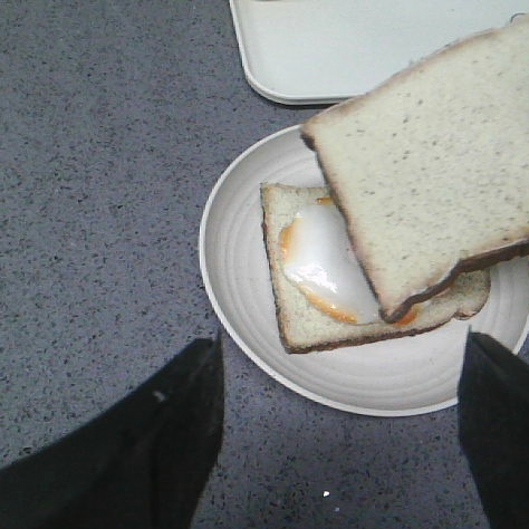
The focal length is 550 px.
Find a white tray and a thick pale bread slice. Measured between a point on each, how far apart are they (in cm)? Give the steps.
White tray: at (308, 50), depth: about 44.2 cm
Thick pale bread slice: at (449, 181), depth: about 24.4 cm
Offset in the image plane: about 14.7 cm
Depth offset = 44.2 - 24.4 = 19.8 cm
Distance = sqrt(offset in the image plane^2 + depth offset^2) = sqrt(14.7^2 + 19.8^2) = 24.7 cm
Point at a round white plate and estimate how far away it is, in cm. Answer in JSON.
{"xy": [400, 376], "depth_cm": 30.3}
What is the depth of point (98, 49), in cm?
40.1
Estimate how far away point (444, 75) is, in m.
0.257
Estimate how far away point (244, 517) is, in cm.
25.7
